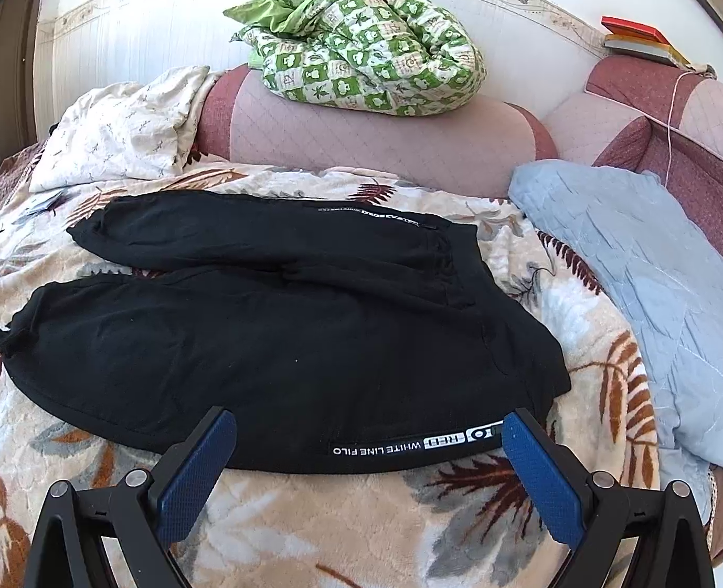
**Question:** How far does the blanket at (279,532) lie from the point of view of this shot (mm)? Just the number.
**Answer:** 134

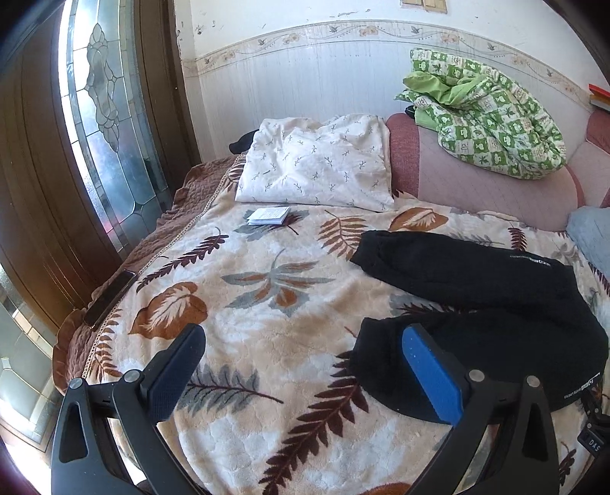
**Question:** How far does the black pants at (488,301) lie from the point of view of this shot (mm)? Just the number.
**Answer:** 271

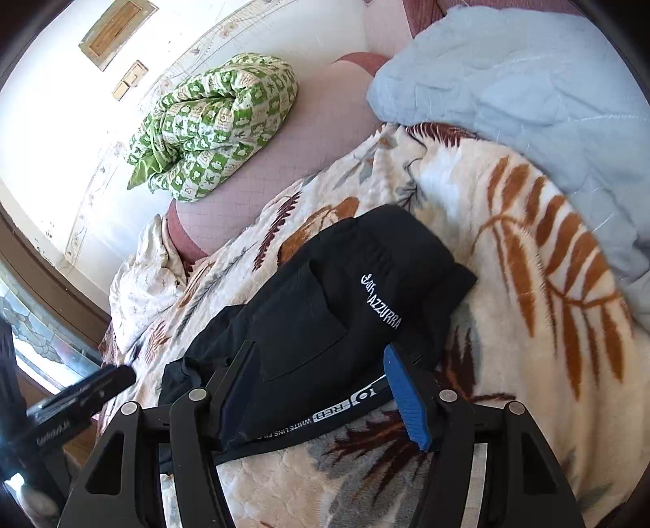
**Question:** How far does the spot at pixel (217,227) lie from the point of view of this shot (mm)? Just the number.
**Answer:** 606

